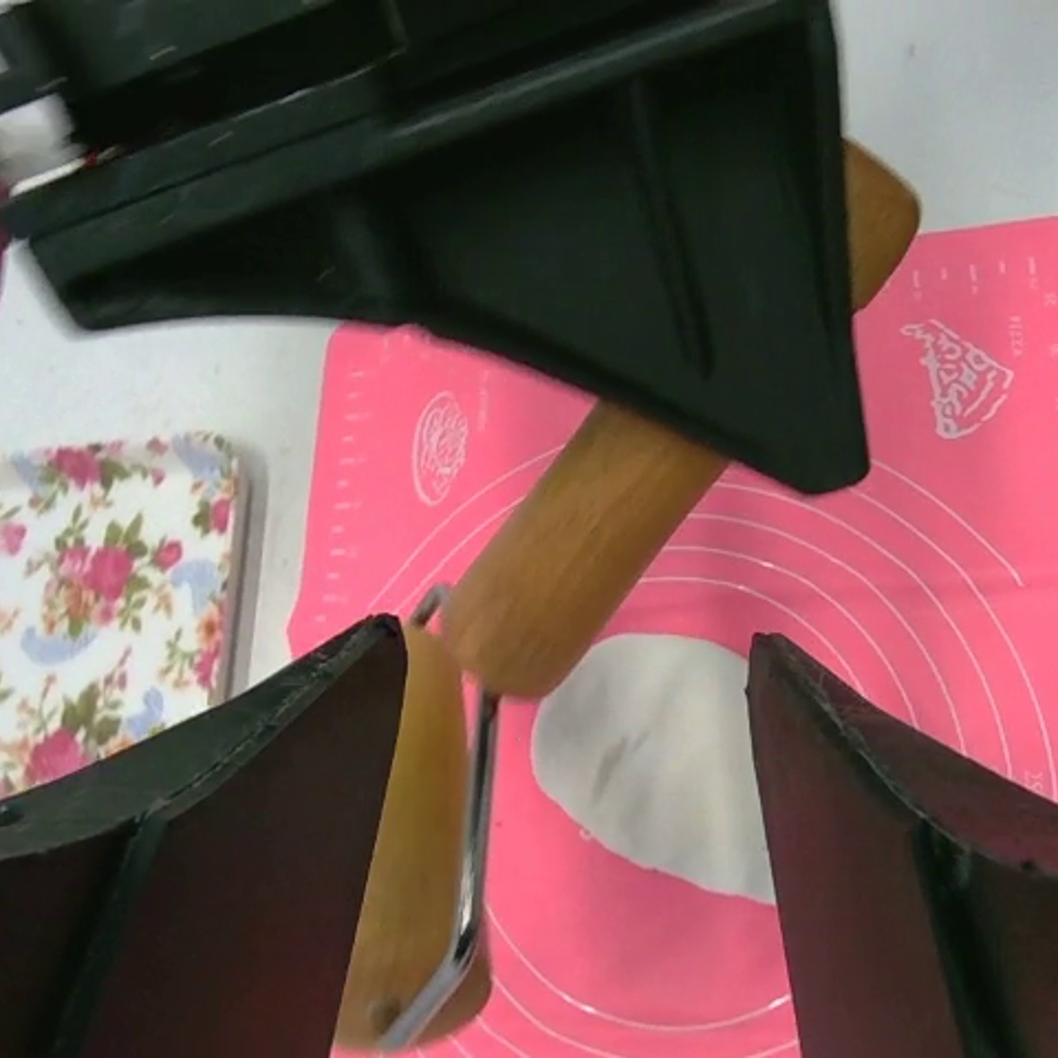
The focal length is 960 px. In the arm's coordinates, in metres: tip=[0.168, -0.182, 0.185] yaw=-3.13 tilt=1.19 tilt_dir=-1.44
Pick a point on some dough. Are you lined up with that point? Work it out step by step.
Dough: at (644, 770)
Where the gripper would land if lowered vertically: (741, 743)
Offset right in the picture: about -0.032 m
Offset up in the picture: about -0.009 m
Picture right, in the arm's axes = (cos(yaw), sin(yaw)) = (cos(-3.13), sin(-3.13)) = (-1.000, -0.012)
Picture up, in the arm's axes = (-sin(yaw), cos(yaw)) = (0.012, -1.000)
Move = offset right * picture right + offset up * picture up = -0.032 * (-1.000, -0.012) + (-0.009) * (0.012, -1.000) = (0.032, 0.009) m
New position = tip + move = (0.168, -0.182) + (0.032, 0.009) = (0.200, -0.173) m
Distance to move = sqrt(0.032^2 + 0.009^2) = 0.033 m
Lined up (within 0.02 m)? 0.033 >= 0.02, so no
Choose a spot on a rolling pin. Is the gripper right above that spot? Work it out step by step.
Rolling pin: at (541, 594)
Where the gripper would land if lowered vertically: (741, 743)
Offset right in the picture: about -0.012 m
Offset up in the picture: about 0.014 m
Picture right, in the arm's axes = (cos(yaw), sin(yaw)) = (cos(-3.13), sin(-3.13)) = (-1.000, -0.012)
Picture up, in the arm's axes = (-sin(yaw), cos(yaw)) = (0.012, -1.000)
Move = offset right * picture right + offset up * picture up = -0.012 * (-1.000, -0.012) + 0.014 * (0.012, -1.000) = (0.012, -0.014) m
New position = tip + move = (0.168, -0.182) + (0.012, -0.014) = (0.180, -0.196) m
Distance to move = sqrt(0.012^2 + (-0.014)^2) = 0.018 m
Lined up (within 0.02 m)? 0.018 < 0.02, so yes
